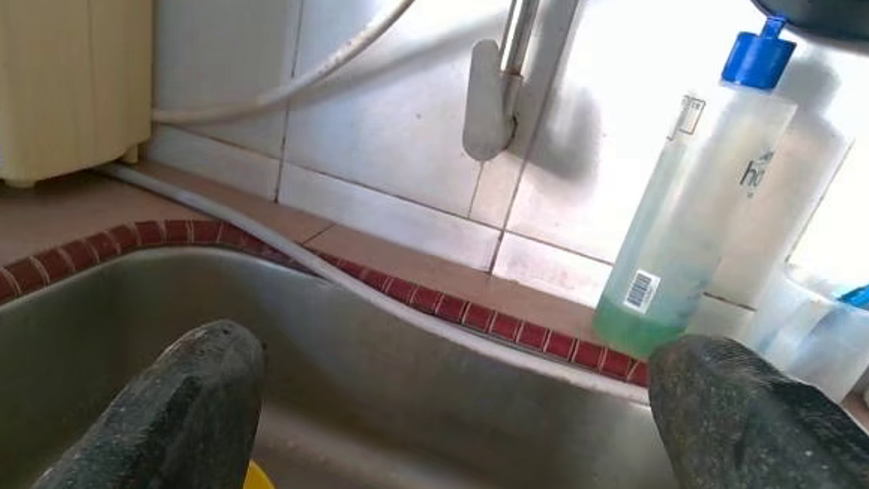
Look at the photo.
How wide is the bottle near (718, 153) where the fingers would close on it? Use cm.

About 5.4 cm, judging by the image.

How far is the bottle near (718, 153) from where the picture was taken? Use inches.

The camera is 13.5 in from the bottle near (718, 153).

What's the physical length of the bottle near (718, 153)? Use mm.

Around 209 mm long.

